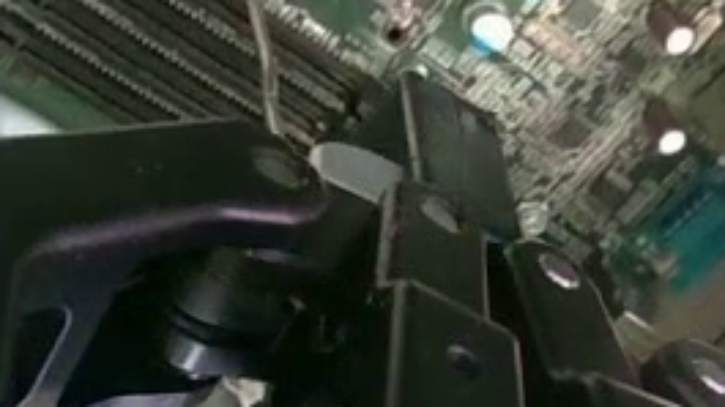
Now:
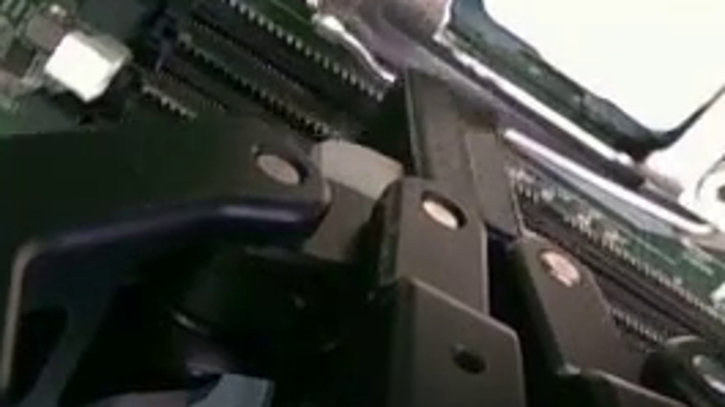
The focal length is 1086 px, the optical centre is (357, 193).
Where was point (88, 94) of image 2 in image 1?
out of view
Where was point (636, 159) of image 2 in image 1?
out of view
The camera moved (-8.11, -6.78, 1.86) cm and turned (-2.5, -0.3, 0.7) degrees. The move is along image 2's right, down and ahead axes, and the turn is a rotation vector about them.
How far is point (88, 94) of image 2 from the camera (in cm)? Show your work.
Match in image 1: out of view, so can't triangulate
Depth ≈ 15.2 cm
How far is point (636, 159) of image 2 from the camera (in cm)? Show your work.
Match in image 1: out of view, so can't triangulate
Depth ≈ 17.3 cm
